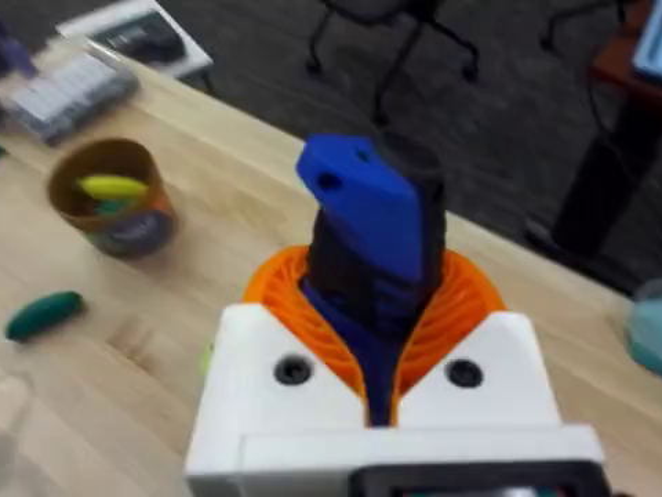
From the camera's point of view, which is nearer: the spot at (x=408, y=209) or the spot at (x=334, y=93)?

spot at (x=408, y=209)

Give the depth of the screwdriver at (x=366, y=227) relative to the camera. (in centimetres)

15.4

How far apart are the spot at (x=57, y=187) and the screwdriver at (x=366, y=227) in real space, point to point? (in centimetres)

64.1

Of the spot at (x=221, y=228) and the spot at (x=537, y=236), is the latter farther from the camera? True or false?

true

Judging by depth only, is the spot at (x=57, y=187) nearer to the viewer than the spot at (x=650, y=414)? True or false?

false

